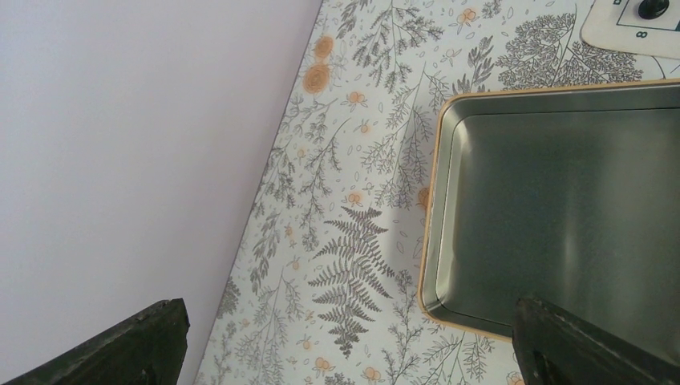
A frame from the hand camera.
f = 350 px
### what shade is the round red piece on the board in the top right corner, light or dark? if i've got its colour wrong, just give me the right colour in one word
black

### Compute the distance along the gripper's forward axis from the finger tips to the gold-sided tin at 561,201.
roughly 18.2 cm

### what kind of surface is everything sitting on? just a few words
a white surface printed with plants

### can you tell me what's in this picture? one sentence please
an empty metal tin with a gold rim sits on a white surface printed with ferns and other plants, with part of a white board at the top right and dark gripper fingers at the bottom.

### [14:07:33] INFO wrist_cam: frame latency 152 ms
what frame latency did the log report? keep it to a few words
152 ms

